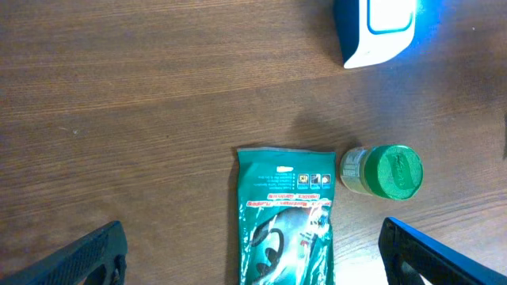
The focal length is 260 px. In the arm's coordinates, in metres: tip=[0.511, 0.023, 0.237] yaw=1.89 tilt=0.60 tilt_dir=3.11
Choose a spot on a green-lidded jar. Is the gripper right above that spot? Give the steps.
Green-lidded jar: at (381, 169)
Going straight down, the gripper lands at: (211, 186)
Offset right in the picture ≈ 0.191 m
Offset up in the picture ≈ 0.023 m
Picture right, in the arm's axes = (cos(yaw), sin(yaw)) = (cos(1.89), sin(1.89)) = (-0.314, 0.949)
Picture up, in the arm's axes = (-sin(yaw), cos(yaw)) = (-0.949, -0.314)
Move = offset right × picture right + offset up × picture up = 0.191 × (-0.314, 0.949) + 0.023 × (-0.949, -0.314) = (-0.082, 0.174) m
Goal = tip + move = (0.511, 0.023) + (-0.082, 0.174) = (0.429, 0.197) m
Distance to move = √((-0.082)² + 0.174²) = 0.192 m
Lined up (within 0.02 m)? 0.192 ≥ 0.02, so no
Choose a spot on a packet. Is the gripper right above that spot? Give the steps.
Packet: at (286, 178)
Going straight down, the gripper lands at: (211, 186)
Offset right in the picture ≈ 0.096 m
Offset up in the picture ≈ 0.011 m
Picture right, in the arm's axes = (cos(yaw), sin(yaw)) = (cos(1.89), sin(1.89)) = (-0.314, 0.949)
Picture up, in the arm's axes = (-sin(yaw), cos(yaw)) = (-0.949, -0.314)
Move = offset right × picture right + offset up × picture up = 0.096 × (-0.314, 0.949) + 0.011 × (-0.949, -0.314) = (-0.041, 0.088) m
Goal = tip + move = (0.511, 0.023) + (-0.041, 0.088) = (0.470, 0.111) m
Distance to move = √((-0.041)² + 0.088²) = 0.097 m
Lined up (within 0.02 m)? 0.097 ≥ 0.02, so no
